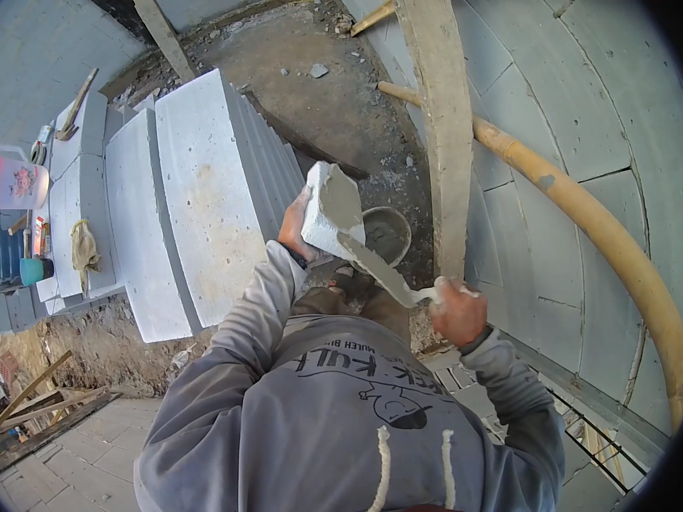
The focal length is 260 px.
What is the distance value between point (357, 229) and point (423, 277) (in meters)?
0.984

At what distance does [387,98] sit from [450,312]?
1301 millimetres

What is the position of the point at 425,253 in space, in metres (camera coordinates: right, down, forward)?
(0.428, -0.010, 1.295)

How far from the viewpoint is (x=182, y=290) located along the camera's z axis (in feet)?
1.614

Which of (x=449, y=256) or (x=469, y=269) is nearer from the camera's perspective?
(x=449, y=256)

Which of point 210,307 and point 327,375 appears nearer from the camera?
point 327,375

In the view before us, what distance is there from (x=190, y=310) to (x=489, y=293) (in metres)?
1.026

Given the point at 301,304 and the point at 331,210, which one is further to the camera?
the point at 301,304

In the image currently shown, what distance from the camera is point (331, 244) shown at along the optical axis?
0.414m

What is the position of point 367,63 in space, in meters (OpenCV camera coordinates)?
(0.186, -1.123, 1.240)

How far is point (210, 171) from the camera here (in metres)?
0.487

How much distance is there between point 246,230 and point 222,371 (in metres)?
0.299

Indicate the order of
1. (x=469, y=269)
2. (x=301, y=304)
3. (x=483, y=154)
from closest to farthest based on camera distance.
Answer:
(x=301, y=304)
(x=483, y=154)
(x=469, y=269)

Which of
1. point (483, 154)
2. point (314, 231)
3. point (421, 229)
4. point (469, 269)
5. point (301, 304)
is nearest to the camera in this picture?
point (314, 231)

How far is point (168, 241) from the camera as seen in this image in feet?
1.595

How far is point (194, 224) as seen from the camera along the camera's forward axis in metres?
0.486

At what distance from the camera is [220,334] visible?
33.2cm

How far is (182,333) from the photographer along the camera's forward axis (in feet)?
1.650

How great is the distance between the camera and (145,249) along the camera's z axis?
49.0cm

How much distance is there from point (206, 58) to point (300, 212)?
68.99 inches

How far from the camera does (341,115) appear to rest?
126.4cm

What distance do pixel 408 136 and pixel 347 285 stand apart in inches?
32.54

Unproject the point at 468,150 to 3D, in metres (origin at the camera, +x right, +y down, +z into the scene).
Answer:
(0.310, -0.249, 0.544)
